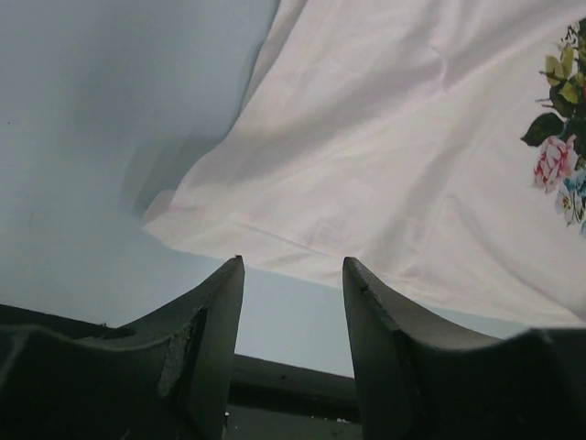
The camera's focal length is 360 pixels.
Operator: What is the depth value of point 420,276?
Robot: ~30.6 cm.
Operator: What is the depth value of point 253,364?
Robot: ~28.2 cm.
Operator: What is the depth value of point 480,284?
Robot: ~33.2 cm.
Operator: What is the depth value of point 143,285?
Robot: ~23.6 cm.
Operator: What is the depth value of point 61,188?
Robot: ~20.6 cm.
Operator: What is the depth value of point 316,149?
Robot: ~23.4 cm.
